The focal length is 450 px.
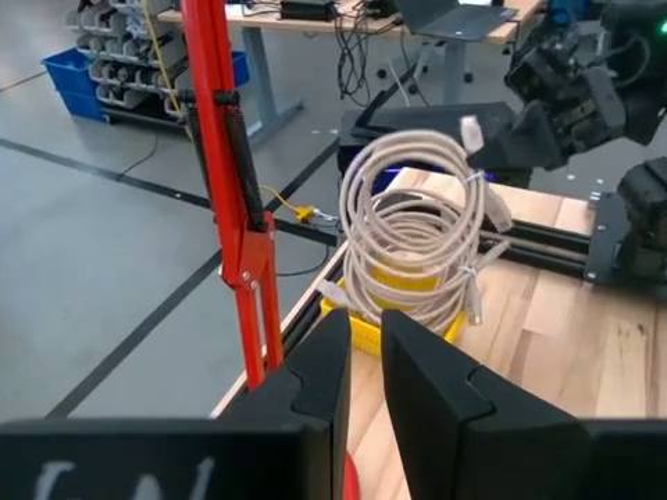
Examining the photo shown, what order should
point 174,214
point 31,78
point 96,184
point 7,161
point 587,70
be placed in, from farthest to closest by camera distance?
point 31,78 → point 7,161 → point 96,184 → point 174,214 → point 587,70

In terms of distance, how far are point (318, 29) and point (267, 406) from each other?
210.6 cm

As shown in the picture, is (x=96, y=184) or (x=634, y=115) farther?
(x=96, y=184)

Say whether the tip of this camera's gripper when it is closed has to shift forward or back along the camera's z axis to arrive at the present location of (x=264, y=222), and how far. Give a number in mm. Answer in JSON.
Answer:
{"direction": "forward", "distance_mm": 164}

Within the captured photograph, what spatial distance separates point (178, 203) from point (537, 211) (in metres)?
2.054

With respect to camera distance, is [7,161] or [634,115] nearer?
[634,115]

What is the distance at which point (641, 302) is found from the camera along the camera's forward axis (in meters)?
0.579

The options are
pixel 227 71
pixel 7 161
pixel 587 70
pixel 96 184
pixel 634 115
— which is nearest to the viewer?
pixel 227 71

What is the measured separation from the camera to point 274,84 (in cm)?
349.6

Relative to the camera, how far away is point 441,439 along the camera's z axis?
67 millimetres

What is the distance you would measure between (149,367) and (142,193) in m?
1.237

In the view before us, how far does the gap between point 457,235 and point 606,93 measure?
174 mm

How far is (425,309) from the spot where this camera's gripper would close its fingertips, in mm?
400

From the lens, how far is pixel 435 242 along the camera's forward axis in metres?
0.502

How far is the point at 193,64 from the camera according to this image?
0.214 m

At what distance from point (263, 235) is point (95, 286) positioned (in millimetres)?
1991

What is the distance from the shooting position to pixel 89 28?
271.7 cm

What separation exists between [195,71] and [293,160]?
2.486 meters

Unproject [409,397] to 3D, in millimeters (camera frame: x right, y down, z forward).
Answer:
(14, 27, 82)

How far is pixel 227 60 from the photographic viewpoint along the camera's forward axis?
224 mm

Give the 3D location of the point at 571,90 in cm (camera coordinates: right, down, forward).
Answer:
(21.0, -14.0, 39.8)

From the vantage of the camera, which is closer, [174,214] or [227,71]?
[227,71]

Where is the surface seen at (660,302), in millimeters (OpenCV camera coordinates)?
(418, 67, 574)

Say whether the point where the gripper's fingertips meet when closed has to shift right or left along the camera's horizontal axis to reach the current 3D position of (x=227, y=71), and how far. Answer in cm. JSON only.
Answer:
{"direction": "left", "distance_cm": 6.1}

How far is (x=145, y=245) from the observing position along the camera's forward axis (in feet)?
7.121

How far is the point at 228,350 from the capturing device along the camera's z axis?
5.400 ft

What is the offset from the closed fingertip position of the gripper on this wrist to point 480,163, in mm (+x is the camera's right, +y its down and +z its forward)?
(132, -103, 323)
